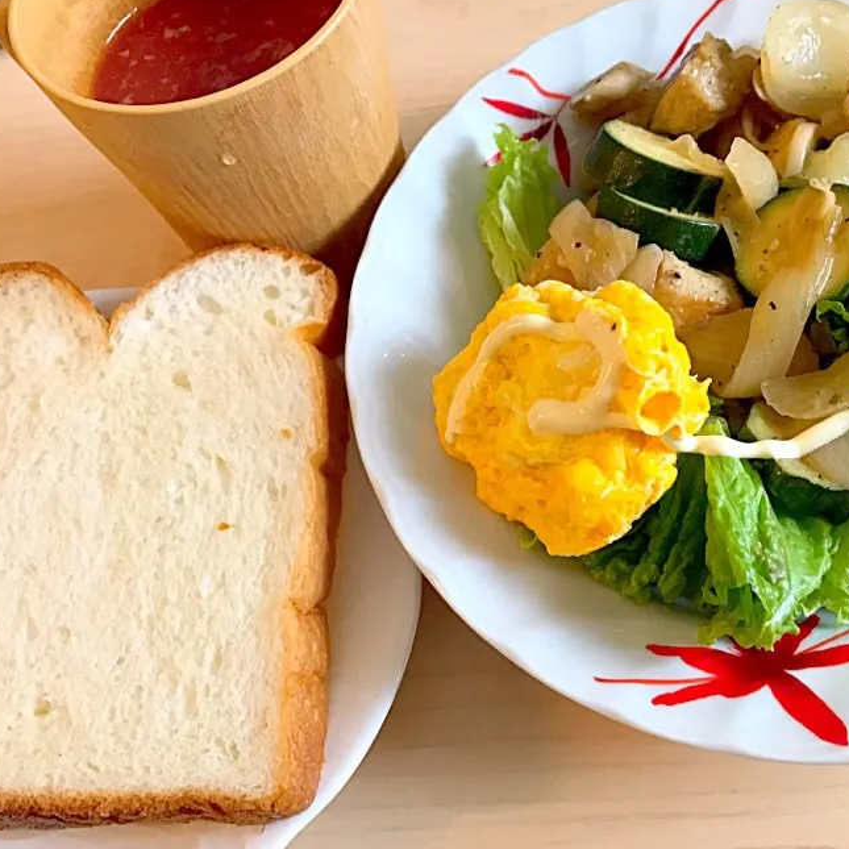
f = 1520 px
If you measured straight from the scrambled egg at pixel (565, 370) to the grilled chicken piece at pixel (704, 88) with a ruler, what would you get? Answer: Straight line: 117 mm.
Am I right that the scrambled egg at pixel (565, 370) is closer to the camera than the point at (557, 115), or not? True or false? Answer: true
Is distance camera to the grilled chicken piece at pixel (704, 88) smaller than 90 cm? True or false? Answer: true
